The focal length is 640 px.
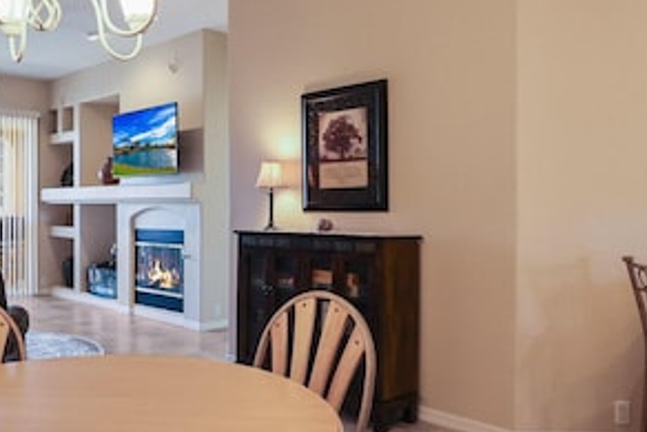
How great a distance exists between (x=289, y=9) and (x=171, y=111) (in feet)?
7.57

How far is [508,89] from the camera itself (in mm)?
3222

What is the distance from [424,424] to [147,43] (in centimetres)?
473

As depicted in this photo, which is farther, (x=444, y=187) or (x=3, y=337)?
(x=444, y=187)

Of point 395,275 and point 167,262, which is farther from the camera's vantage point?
point 167,262

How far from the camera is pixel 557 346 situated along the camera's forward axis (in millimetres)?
3225

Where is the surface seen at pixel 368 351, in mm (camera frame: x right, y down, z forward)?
(110, 354, 1710)

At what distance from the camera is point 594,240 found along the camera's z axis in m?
3.22

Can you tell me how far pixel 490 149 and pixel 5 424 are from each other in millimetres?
2632

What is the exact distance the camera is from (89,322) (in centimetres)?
621

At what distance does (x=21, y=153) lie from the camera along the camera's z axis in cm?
791

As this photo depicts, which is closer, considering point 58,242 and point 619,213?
point 619,213

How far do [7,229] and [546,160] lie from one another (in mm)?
6832

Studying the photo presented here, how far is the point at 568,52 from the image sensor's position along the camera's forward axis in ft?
10.5

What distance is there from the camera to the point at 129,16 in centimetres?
208

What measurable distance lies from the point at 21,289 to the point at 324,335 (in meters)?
7.23

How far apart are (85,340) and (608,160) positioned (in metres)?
4.17

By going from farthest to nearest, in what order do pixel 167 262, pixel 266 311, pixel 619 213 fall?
1. pixel 167 262
2. pixel 266 311
3. pixel 619 213

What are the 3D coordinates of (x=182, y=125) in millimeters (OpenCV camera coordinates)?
(-1400, -894, 6123)

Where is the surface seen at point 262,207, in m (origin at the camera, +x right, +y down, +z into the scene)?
(-0.45, -0.07, 4.46)

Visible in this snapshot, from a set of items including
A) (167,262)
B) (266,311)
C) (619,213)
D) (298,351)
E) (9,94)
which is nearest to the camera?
(298,351)

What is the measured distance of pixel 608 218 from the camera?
3.21 m

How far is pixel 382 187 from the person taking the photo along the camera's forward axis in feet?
12.3
